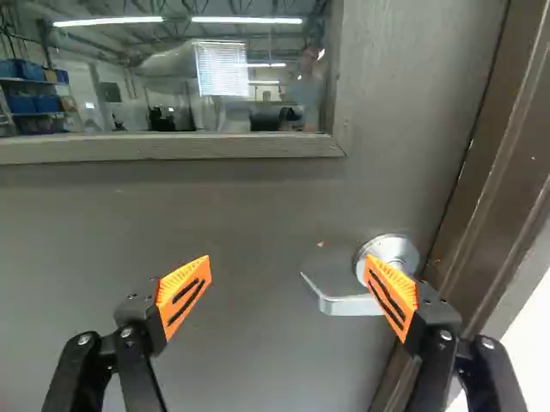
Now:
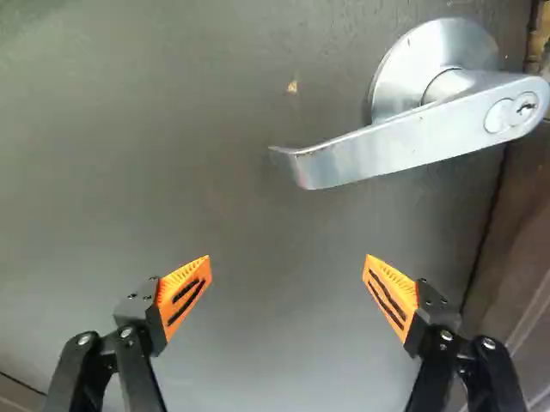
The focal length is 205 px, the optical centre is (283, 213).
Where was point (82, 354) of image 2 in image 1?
on the gripper
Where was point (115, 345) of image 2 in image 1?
on the gripper
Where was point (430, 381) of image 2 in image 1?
on the gripper
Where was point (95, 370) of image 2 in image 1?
on the gripper
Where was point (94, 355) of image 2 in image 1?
on the gripper
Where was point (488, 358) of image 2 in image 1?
on the gripper
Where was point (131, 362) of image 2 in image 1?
on the gripper
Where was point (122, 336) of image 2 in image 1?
on the gripper
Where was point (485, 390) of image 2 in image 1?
on the gripper
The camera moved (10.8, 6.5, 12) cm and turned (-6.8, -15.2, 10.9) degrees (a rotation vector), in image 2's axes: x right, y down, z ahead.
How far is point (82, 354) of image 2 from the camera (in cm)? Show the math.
Same point in image 1: it moves with the camera, so can't triangulate
Depth by eye ≈ 9.1 cm
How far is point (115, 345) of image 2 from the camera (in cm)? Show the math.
Same point in image 1: it moves with the camera, so can't triangulate
Depth by eye ≈ 9.7 cm
